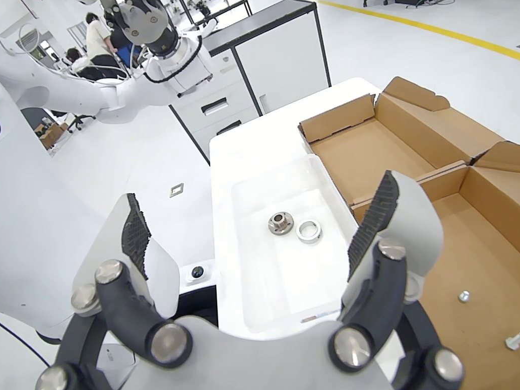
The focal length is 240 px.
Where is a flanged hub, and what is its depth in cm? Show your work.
Position in the image: (280, 222)
Opposite edges: (268, 226), (293, 220)
Span in the image = √((293 − 268)² + (226 − 220)²) = 26 px
Physical span ≈ 5.4 cm
Distance from the camera = focal length × physical span / span in the image = 240 × 5.4 / 26 = 49.8 cm
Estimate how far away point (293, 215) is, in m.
0.538
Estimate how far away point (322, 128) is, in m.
0.664
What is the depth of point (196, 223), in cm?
159.6
